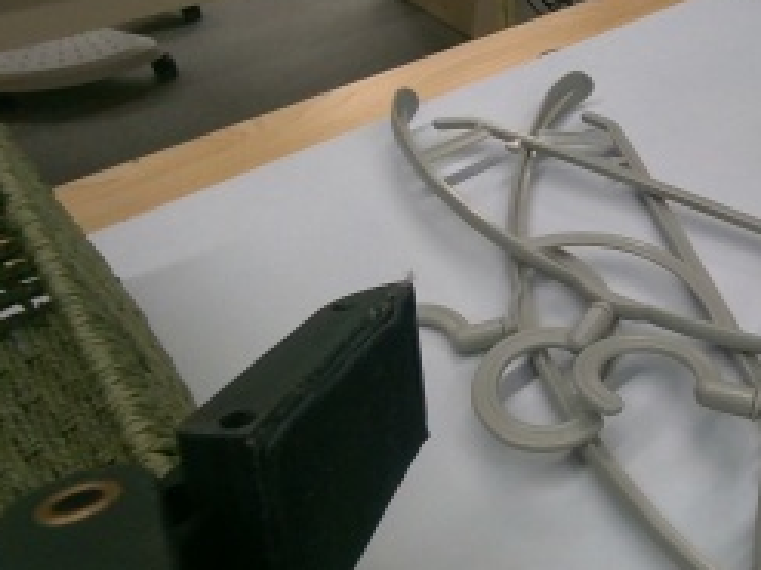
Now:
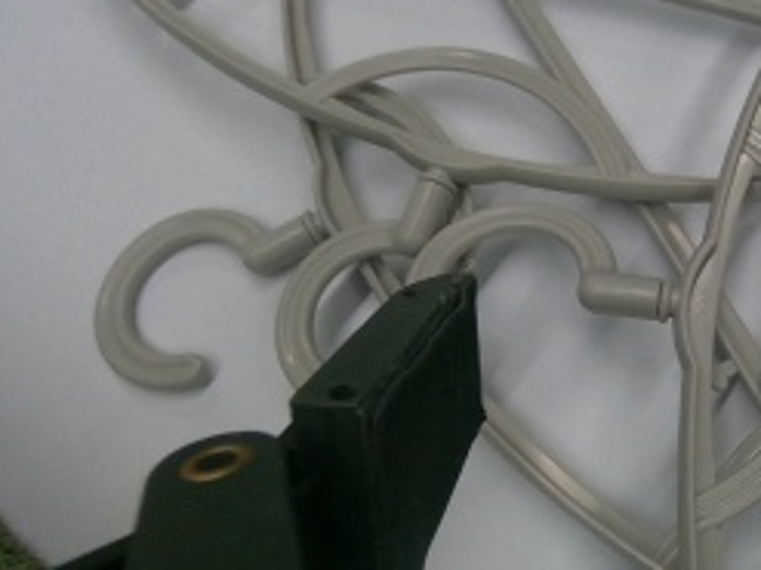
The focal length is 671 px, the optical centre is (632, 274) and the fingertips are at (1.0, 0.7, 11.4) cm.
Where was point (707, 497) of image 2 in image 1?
out of view
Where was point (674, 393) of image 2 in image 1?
[756, 470]
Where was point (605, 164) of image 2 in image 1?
[719, 321]
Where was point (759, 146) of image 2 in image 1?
out of view
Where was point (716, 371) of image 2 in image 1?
out of view
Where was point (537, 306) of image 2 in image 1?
[653, 411]
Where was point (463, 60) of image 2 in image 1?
[627, 244]
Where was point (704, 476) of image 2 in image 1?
out of view
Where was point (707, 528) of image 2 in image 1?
out of view
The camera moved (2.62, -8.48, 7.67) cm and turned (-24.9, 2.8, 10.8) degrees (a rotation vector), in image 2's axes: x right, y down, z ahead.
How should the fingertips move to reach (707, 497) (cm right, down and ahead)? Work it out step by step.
Match in image 1: out of view, so can't triangulate
Depth ≈ 18.1 cm
Right of the camera = (x - centre x) × depth / focal length = (707 - 632) × 18.1 / 671 = 2.0 cm
Down from the camera = (y - centre y) × depth / focal length = (497 - 274) × 18.1 / 671 = 6.0 cm
Offset = (right, down, depth) - fingertips = (2.0, 6.0, 18.1) - (1.0, 0.7, 11.4) = (1.0, 5.3, 6.7) cm
Between the fingers? no
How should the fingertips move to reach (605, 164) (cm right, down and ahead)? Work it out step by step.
Match in image 1: (719, 321)
Lens distortion: small
Corrected for the turn = (719, 321) rotated by (24.9, -2.8, -10.8) degrees = (669, 4)
Disparity in y = 4 - 164 = -160 px
Pixels from centre = 4 - 274 = -270 px
Depth = (focal length × move down - pixels from centre × move ahead) / disparity = (671 × (-8.48) - (-270) × 7.67) / (-160) = (-5690.08 - (-2070.9)) / (-160) = -3619.18 / (-160) = 22.6 cm
Right of the camera = (x - centre x) × depth / focal length = (605 - 632) × 22.6 / 671 = -0.9 cm
Down from the camera = (y - centre y) × depth / focal length = (164 - 274) × 22.6 / 671 = -3.7 cm
Offset = (right, down, depth) - fingertips = (-0.9, -3.7, 22.6) - (1.0, 0.7, 11.4) = (-1.9, -4.4, 11.2) cm
Between the fingers? no
